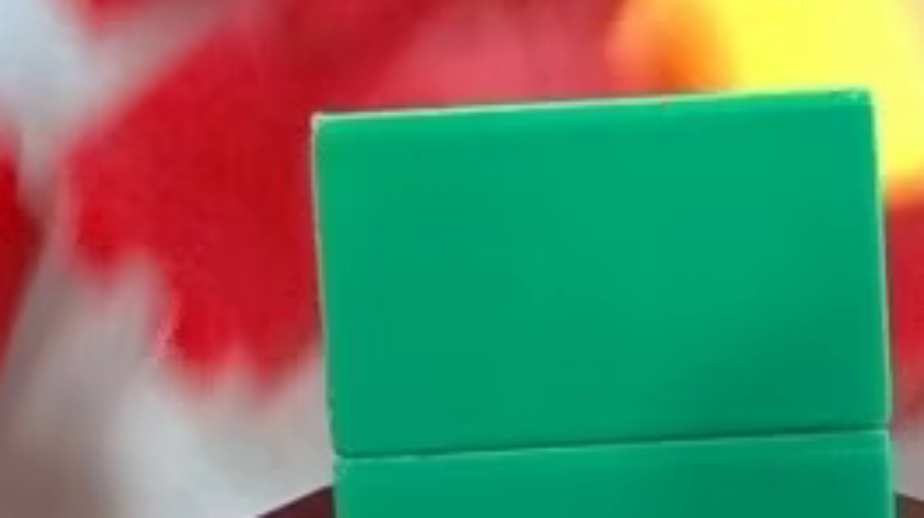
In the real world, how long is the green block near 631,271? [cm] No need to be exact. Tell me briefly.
About 3 centimeters, I think.
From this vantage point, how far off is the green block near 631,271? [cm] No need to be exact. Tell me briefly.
Maybe 8 centimeters.
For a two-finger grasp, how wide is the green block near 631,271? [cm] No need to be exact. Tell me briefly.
Approximately 2 centimeters.
